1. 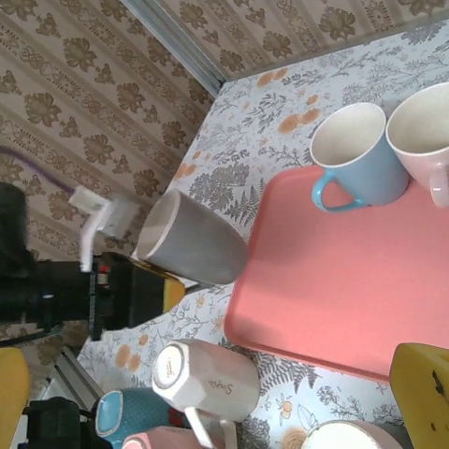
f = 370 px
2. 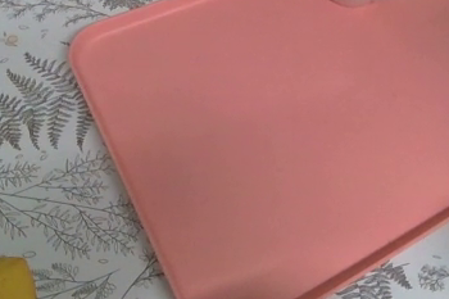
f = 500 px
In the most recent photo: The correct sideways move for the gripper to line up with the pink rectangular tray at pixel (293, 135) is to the right.
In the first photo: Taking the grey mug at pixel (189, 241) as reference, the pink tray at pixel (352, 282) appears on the right side in the photo.
